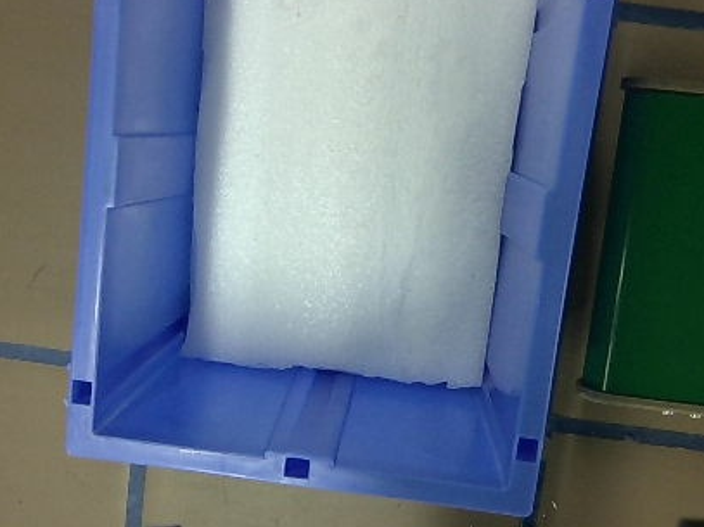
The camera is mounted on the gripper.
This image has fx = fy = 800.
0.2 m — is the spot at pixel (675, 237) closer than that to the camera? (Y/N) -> N
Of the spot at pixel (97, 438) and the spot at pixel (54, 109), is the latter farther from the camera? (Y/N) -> Y
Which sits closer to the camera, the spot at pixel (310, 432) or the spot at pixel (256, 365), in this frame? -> the spot at pixel (310, 432)
